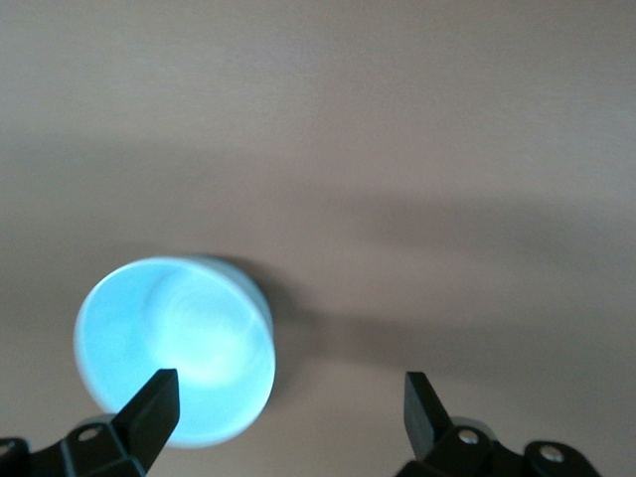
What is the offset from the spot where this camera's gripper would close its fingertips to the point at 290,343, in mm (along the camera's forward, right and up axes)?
(94, -9, -9)

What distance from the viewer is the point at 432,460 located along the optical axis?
0.306 ft

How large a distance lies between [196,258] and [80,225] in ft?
0.28

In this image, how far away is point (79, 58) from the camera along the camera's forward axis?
0.23 meters

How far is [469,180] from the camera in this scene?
0.731 ft

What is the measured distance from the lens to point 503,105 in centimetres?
21.2

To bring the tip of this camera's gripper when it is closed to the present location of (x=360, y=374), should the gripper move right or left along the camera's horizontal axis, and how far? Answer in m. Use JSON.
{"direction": "right", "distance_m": 0.038}

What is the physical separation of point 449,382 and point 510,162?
0.14m

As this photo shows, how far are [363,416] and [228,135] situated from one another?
0.21 metres

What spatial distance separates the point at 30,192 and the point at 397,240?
24.0 cm

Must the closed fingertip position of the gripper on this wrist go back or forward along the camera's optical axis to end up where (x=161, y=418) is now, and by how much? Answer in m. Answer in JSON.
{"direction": "back", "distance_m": 0.030}

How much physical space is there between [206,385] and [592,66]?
0.30m

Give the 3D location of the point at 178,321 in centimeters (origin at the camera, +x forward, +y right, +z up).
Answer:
(25.7, -9.5, -5.5)

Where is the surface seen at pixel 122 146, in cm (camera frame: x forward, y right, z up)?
(23.7, -12.3, 5.8)

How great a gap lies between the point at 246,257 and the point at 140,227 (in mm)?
72

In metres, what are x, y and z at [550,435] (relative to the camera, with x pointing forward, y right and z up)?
(0.255, 0.154, -0.131)

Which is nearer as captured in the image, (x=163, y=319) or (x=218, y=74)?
(x=218, y=74)

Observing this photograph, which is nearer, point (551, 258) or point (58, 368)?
point (551, 258)

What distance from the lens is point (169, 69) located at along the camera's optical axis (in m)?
0.22

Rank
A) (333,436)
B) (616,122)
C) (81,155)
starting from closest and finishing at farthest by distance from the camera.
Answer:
(616,122), (81,155), (333,436)

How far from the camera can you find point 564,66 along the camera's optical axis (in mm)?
204

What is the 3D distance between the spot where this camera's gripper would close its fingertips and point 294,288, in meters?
0.09

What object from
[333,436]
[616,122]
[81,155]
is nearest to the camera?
[616,122]

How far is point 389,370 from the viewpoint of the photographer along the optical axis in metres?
0.26

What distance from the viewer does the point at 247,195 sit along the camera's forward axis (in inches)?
9.31

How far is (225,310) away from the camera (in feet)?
0.82

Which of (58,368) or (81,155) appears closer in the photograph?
(81,155)
